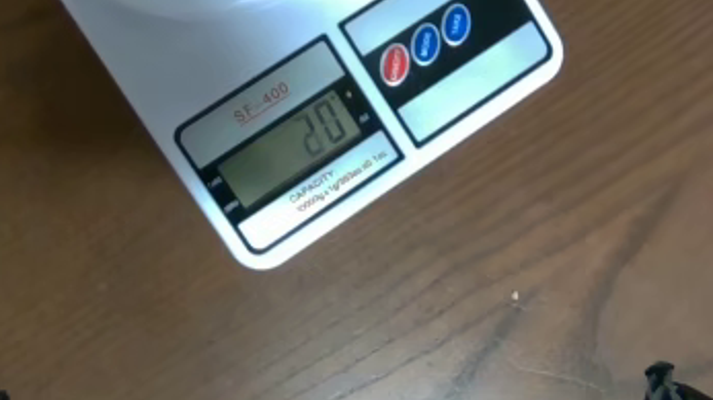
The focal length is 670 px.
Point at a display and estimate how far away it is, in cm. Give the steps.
Pixel: (319, 130)
Endpoints: (232, 187), (346, 111)
Span in pixels = sqrt((346 - 232)^2 + (187 - 111)^2) = 137 px
True span: about 5.1 cm
Depth = focal length * true span / span in pixels = 670 * 5.1 / 137 = 24.9 cm
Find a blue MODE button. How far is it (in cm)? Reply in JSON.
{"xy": [457, 21], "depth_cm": 25.5}
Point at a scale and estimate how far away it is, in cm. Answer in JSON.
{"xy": [319, 31], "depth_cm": 24.8}
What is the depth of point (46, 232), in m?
0.26
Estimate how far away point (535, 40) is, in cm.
25.9
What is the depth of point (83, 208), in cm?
25.7
